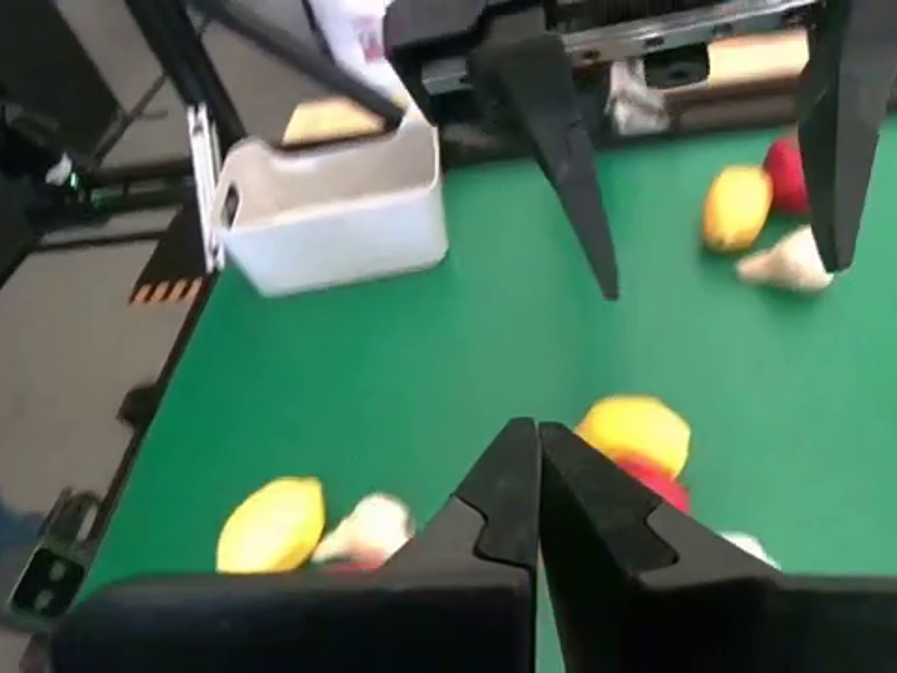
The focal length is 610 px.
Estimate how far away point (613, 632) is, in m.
0.065
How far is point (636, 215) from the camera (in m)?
0.536
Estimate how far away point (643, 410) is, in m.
0.363
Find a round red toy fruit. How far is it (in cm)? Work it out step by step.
Location: (783, 159)
Opposite edges: (777, 139), (791, 214)
Size in pixels = sqrt((791 - 777)^2 + (214 - 139)^2) = 76 px
Actual size: about 6.0 cm
Distance = focal length * actual size / size in pixels = 610 * 6.0 / 76 = 48.2 cm
